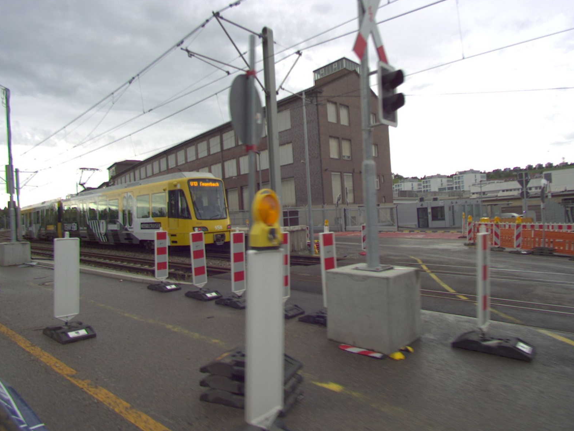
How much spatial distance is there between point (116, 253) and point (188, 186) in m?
7.03

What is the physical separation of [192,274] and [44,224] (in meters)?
27.5

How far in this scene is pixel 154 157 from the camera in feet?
250

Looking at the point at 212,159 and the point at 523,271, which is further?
the point at 212,159

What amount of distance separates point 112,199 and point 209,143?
40930mm

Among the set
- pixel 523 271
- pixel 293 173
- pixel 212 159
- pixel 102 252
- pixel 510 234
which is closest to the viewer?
pixel 523 271

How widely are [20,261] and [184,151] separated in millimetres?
55070

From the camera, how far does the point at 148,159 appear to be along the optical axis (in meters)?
78.3

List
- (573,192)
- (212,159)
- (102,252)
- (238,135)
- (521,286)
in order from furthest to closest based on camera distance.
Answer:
1. (573,192)
2. (212,159)
3. (102,252)
4. (521,286)
5. (238,135)

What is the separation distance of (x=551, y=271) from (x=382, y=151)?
46074 mm

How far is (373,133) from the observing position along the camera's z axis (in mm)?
4433

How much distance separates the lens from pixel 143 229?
1852 centimetres

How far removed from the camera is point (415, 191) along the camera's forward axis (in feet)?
198

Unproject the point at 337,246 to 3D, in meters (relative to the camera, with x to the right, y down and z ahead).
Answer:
(2.95, 1.75, 20.87)

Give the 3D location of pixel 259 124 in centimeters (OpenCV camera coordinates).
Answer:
(-22, -71, 292)

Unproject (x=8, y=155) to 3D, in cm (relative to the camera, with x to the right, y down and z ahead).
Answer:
(-1090, -228, 1437)

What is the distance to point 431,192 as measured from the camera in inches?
2521

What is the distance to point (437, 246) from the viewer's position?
20084 millimetres

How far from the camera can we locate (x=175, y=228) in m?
16.5

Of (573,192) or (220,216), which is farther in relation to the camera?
(573,192)

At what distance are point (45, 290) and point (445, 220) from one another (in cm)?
3578

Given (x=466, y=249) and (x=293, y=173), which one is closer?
(x=466, y=249)

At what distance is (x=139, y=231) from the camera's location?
18.9 m
